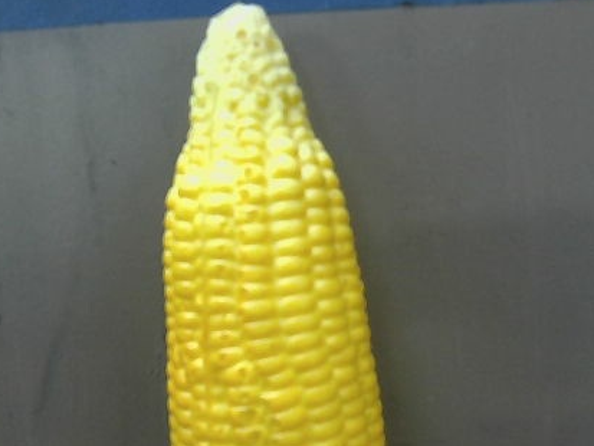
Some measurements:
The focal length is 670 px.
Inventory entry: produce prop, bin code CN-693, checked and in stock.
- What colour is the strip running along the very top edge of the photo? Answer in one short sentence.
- The strip along the top edge is blue.
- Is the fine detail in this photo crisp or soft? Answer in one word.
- Soft
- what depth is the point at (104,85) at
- about 16.9 centimetres
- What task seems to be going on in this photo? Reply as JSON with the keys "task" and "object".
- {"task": "viewing or approaching an item lying on a surface", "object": "corn cob"}
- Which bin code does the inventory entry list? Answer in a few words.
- Bin code CN-693
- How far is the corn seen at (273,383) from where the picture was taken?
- about 13.0 centimetres
